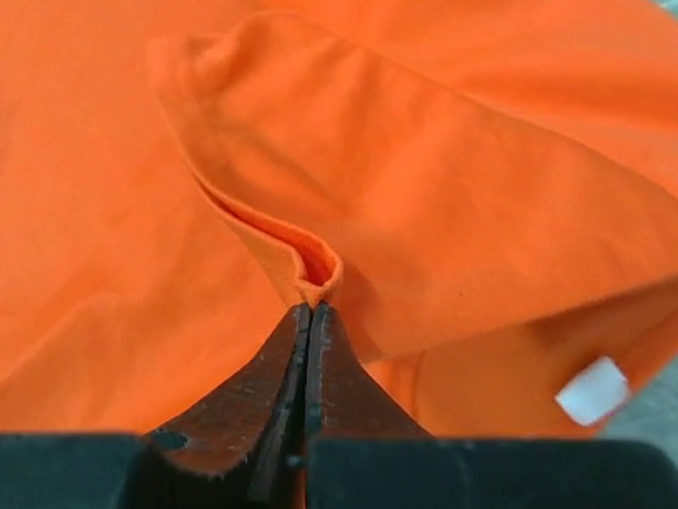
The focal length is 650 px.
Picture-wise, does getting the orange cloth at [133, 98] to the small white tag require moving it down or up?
down
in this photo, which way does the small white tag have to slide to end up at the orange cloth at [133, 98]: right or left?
left
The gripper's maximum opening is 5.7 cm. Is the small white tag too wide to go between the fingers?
nope
